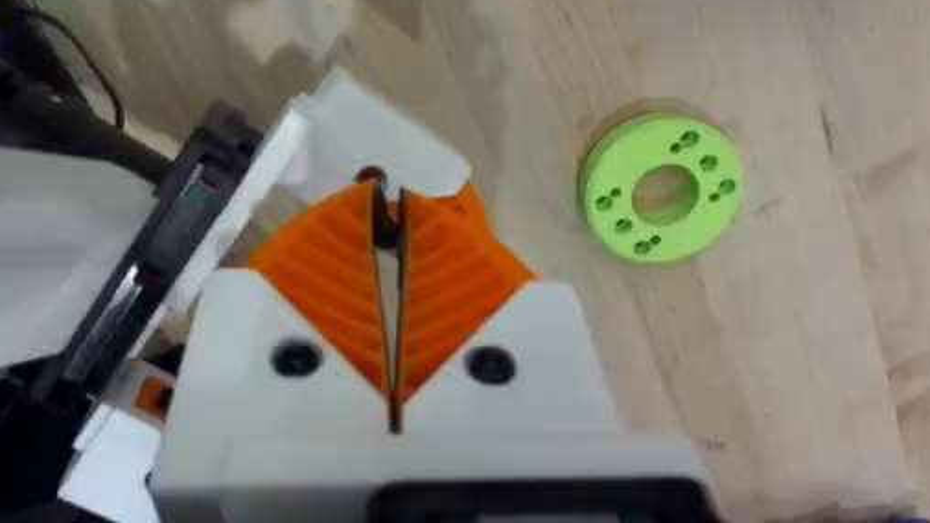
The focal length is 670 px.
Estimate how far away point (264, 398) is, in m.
0.110
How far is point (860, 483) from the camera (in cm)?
47.7
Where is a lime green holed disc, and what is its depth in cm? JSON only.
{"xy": [663, 172], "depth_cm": 39.0}
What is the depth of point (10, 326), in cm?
16.7
